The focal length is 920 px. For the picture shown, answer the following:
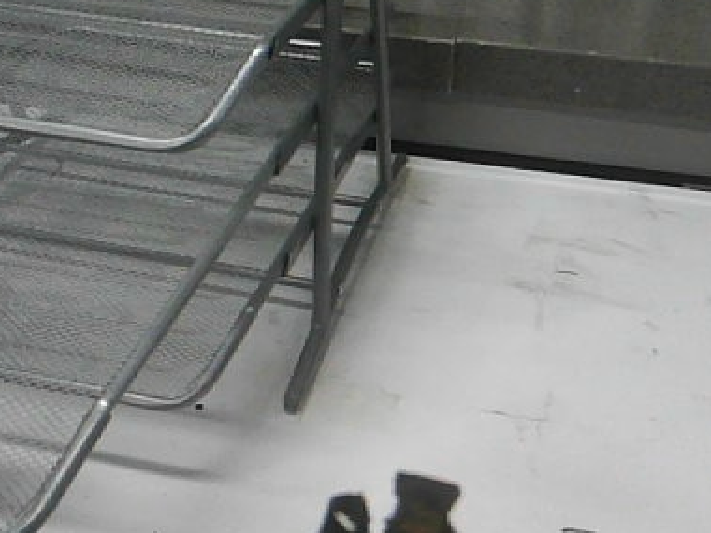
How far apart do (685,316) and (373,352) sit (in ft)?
0.63

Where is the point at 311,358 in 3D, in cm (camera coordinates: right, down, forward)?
(-2.4, 5.0, 49.9)

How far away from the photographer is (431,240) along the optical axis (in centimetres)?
61.6

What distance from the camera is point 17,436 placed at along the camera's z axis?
45.9 centimetres

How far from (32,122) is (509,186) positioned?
0.38 m

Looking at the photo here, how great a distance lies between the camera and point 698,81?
62.4 centimetres

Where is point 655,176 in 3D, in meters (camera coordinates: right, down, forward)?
(0.222, -0.066, 0.683)

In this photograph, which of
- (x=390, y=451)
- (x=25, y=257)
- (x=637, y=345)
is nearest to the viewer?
(x=390, y=451)

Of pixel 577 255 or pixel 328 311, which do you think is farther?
pixel 577 255

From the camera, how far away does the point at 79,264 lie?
1.857 ft

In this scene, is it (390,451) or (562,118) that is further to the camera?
(562,118)

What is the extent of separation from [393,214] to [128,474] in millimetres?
279

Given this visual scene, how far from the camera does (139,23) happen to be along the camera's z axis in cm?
48.9

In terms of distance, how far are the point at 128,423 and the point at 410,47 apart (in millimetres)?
338

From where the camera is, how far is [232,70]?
16.97 inches

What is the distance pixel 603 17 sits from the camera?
2.262 feet

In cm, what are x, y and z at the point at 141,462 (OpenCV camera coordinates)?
(-10.4, 9.6, 44.6)

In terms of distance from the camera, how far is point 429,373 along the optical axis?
0.51m

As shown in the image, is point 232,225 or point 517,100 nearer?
point 232,225

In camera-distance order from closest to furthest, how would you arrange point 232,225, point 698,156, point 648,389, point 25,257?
1. point 232,225
2. point 648,389
3. point 25,257
4. point 698,156

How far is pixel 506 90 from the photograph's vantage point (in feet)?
2.16

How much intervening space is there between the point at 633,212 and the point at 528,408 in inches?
8.92

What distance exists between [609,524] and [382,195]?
285mm
